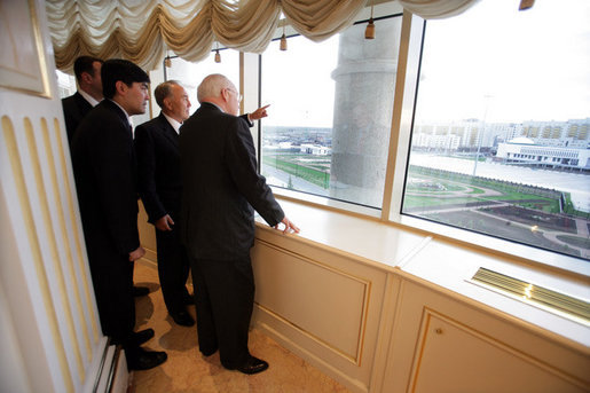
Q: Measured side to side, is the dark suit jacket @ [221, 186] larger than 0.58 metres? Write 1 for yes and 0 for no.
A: 0
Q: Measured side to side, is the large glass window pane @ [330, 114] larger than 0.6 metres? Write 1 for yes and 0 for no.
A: 1
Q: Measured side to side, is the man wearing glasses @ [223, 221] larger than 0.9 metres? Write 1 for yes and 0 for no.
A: 0
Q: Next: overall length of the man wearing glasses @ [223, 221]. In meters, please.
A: 1.6 metres
